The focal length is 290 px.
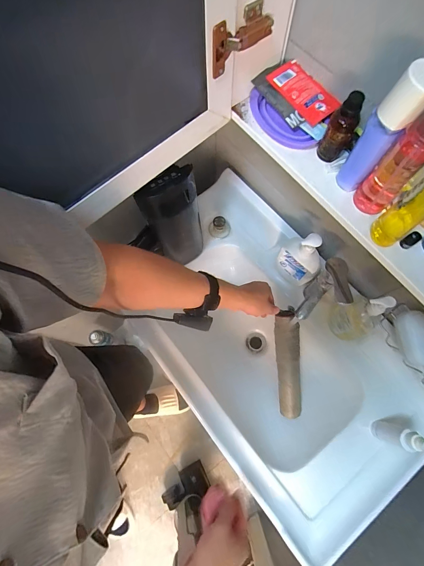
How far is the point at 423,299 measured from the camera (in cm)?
38.2

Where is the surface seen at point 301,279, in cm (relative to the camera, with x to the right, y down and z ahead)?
(22.2, -1.0, 71.1)

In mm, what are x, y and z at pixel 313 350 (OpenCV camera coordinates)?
(269, 178, 758)

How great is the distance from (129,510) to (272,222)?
131.8cm

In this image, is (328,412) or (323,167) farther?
(328,412)

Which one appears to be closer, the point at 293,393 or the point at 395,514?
the point at 293,393

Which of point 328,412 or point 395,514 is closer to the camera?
point 328,412

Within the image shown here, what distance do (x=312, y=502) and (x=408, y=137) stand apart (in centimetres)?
68.0

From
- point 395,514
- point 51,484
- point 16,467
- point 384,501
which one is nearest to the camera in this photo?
point 16,467

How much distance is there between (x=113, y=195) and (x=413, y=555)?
1.056m

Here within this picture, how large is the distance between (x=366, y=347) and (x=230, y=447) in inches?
15.69

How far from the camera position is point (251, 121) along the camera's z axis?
0.460m

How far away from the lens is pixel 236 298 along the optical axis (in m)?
0.533

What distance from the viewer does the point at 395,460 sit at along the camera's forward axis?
1.975 ft

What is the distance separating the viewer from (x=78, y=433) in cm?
29.3

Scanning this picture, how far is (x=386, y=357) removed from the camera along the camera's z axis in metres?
0.663

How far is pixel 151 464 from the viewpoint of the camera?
1268 millimetres

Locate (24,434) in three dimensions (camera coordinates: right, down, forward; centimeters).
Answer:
(-13.7, 11.1, 20.9)

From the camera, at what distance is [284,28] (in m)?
0.403

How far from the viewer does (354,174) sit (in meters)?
0.389

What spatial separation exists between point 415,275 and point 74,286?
0.424 m

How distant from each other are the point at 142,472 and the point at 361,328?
1.167 metres

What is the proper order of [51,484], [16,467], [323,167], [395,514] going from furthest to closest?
[395,514] > [323,167] > [51,484] > [16,467]
